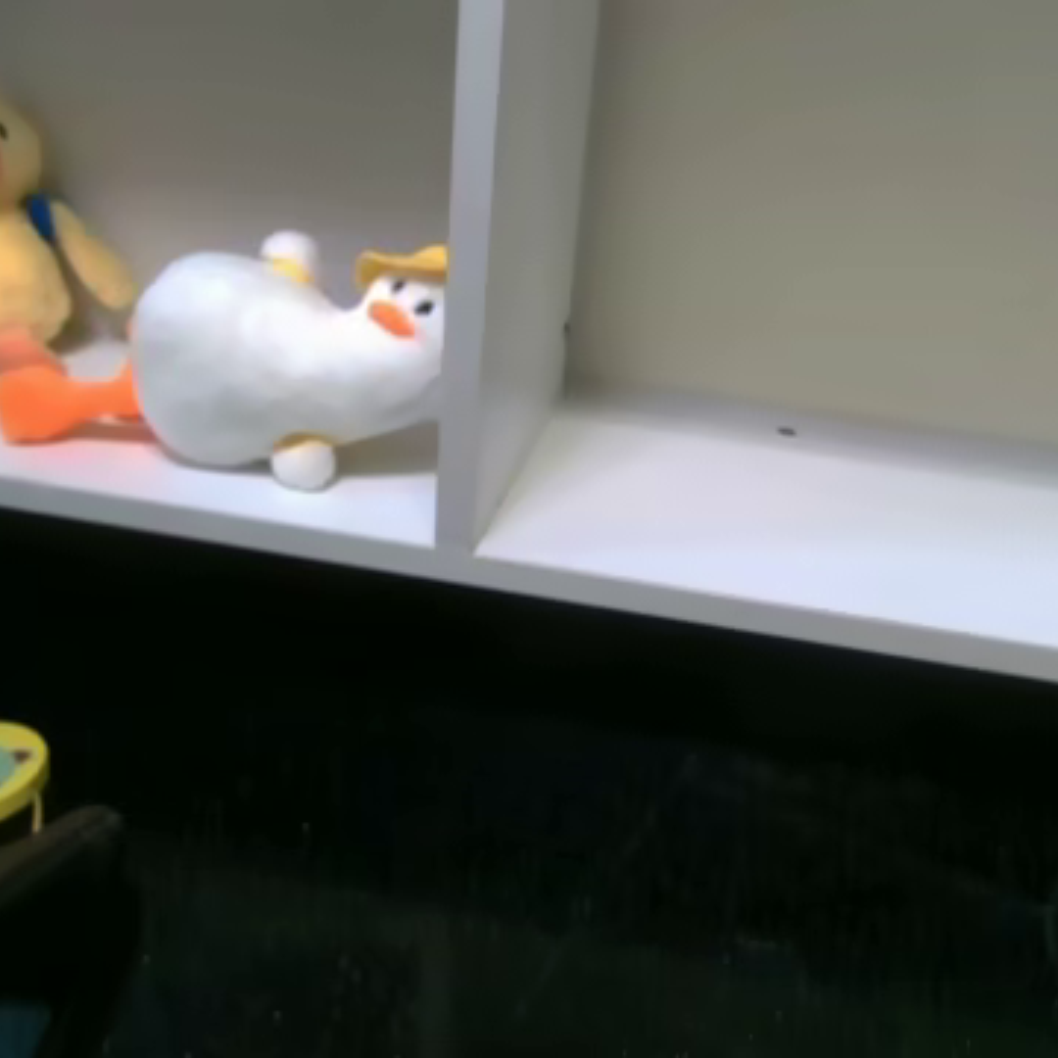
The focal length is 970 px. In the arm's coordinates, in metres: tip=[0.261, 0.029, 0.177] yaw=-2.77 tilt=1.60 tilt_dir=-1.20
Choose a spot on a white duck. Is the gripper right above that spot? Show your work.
White duck: pixel (251, 360)
Where the gripper would land: below the picture
Offset right in the picture ≈ -0.120 m
Offset up in the picture ≈ 0.244 m
Picture right, in the arm's axes = (cos(yaw), sin(yaw)) = (cos(-2.77), sin(-2.77)) = (-0.932, -0.363)
Picture up, in the arm's axes = (-sin(yaw), cos(yaw)) = (0.363, -0.932)
Move = offset right × picture right + offset up × picture up = -0.120 × (-0.932, -0.363) + 0.244 × (0.363, -0.932) = (0.200, -0.184) m
Target = tip + move = (0.261, 0.029) + (0.200, -0.184) = (0.461, -0.155) m
Length of the move = √(0.200² + (-0.184)²) = 0.272 m
Lined up (within 0.02 m)? 0.272 ≥ 0.02, so no
